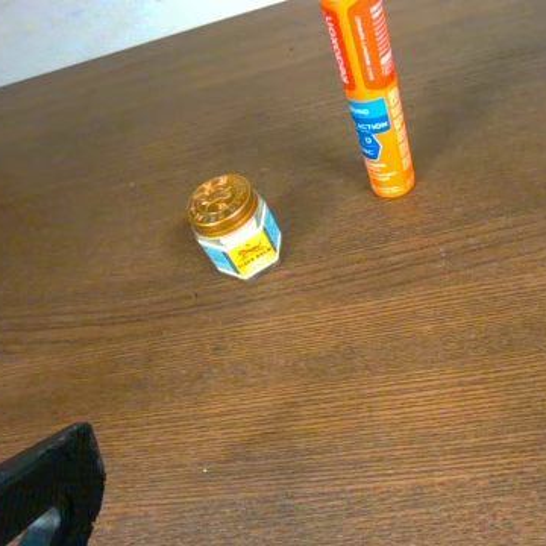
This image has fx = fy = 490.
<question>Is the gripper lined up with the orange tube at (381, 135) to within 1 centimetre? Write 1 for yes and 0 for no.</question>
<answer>0</answer>
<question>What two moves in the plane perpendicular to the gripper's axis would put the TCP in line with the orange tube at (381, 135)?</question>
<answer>0.8 inches right / 0.8 inches up</answer>
